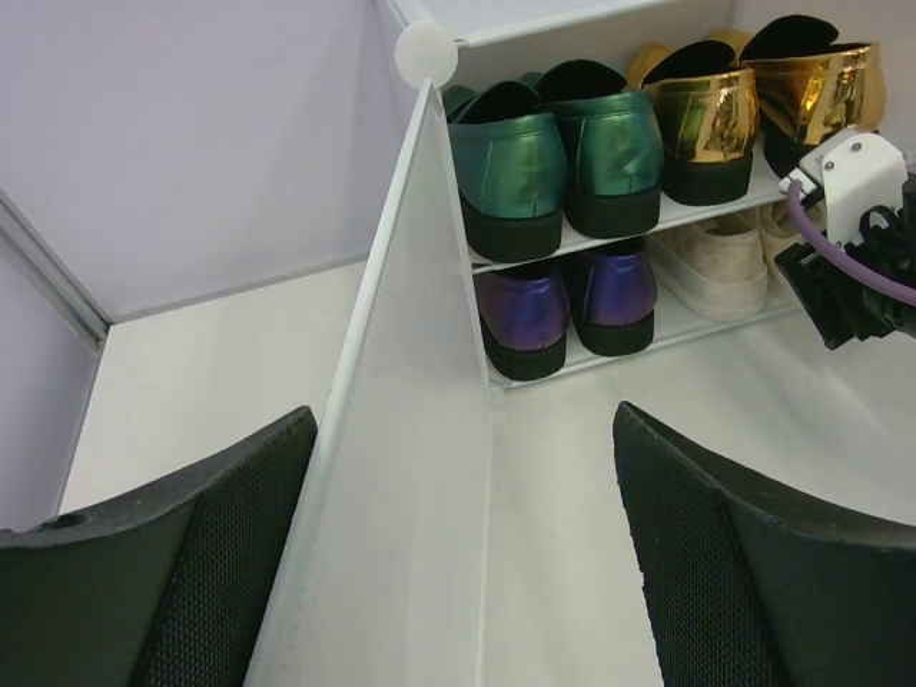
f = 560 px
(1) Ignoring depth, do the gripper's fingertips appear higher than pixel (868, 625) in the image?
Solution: Yes.
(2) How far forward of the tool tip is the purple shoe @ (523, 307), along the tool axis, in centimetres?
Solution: 25.7 cm.
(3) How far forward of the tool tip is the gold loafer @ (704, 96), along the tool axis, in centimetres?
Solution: 33.7 cm.
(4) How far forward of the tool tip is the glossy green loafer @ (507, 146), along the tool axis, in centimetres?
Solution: 27.2 cm.
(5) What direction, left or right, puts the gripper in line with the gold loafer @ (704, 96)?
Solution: Right.
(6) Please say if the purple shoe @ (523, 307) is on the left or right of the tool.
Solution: Right.
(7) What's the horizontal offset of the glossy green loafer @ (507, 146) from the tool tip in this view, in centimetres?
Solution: Right 3.1 cm.
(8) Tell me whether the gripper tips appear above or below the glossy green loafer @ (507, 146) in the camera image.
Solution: Below.
